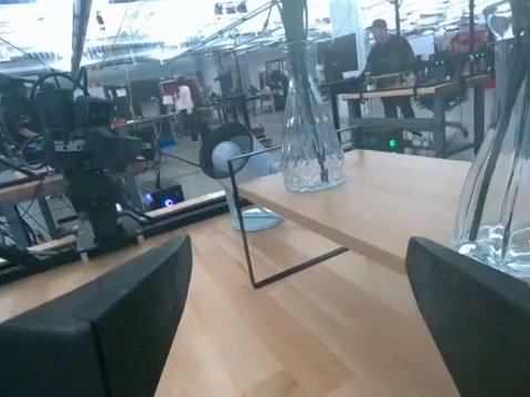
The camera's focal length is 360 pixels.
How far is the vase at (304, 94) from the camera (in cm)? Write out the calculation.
Real size: about 15.0 cm
Edges: (299, 43), (314, 190)
Size in the image = sqrt((314 - 299)^2 + (190 - 43)^2) = 148 px
Depth = focal length * real size / size in the image = 360 * 15.0 / 148 = 36.5 cm
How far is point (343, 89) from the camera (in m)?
3.740
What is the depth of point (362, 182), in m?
0.371
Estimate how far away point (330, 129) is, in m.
0.372
